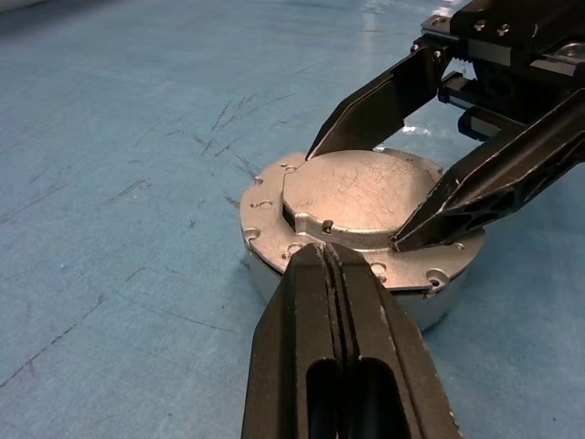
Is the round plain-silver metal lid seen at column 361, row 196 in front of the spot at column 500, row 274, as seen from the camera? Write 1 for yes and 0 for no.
1
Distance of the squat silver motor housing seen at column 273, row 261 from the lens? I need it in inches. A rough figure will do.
~5 inches
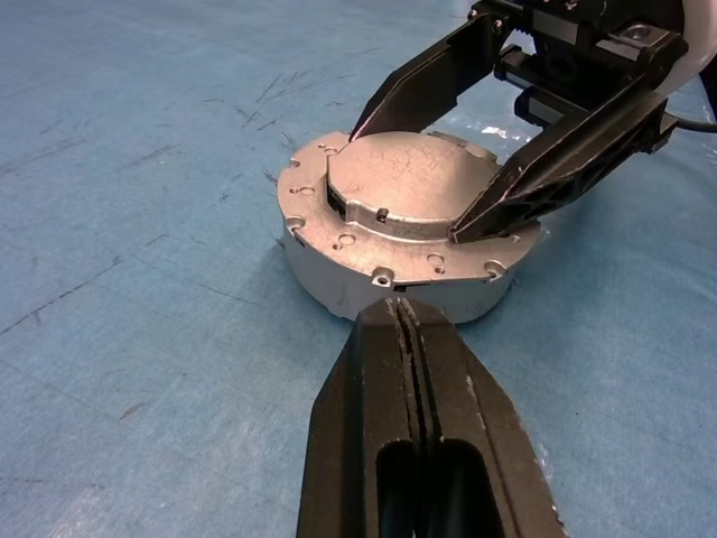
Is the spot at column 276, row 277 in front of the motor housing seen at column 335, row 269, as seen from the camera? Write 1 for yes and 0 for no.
0
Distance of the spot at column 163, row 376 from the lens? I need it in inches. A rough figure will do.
~6 inches
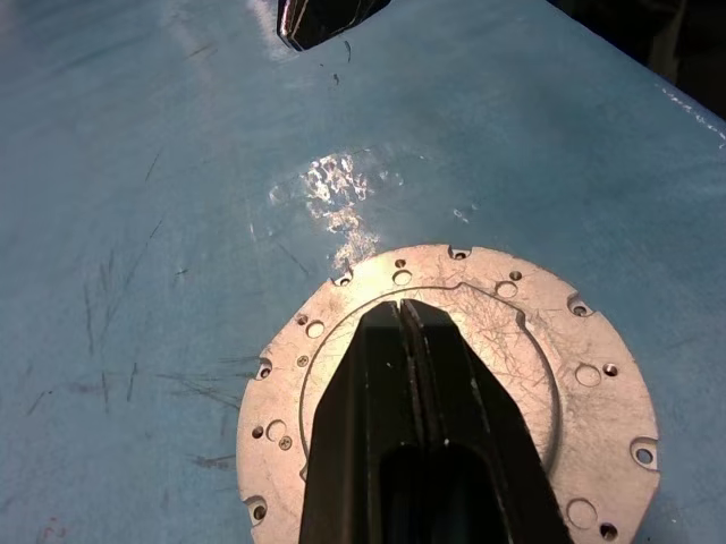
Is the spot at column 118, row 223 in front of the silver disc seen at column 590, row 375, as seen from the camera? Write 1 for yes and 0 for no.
0
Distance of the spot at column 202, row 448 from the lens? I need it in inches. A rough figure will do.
~6 inches
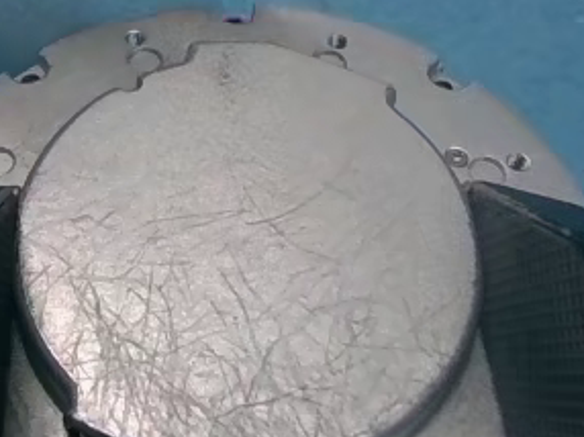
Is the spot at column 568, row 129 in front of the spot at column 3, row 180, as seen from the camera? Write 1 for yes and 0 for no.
0
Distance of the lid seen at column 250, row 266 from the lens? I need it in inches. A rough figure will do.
~4 inches
